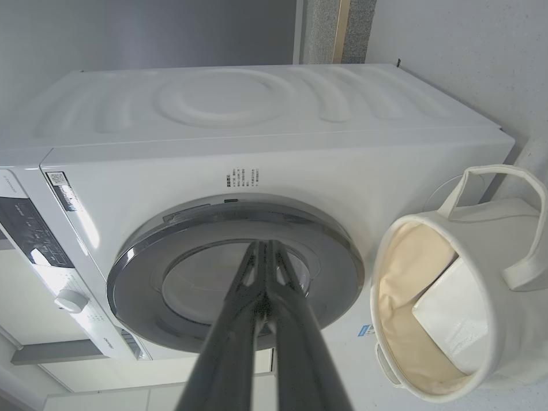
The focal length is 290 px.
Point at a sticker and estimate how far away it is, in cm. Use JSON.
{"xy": [243, 178], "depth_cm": 41.2}
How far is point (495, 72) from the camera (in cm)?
50.1
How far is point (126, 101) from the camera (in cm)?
53.1
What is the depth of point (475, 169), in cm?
36.9
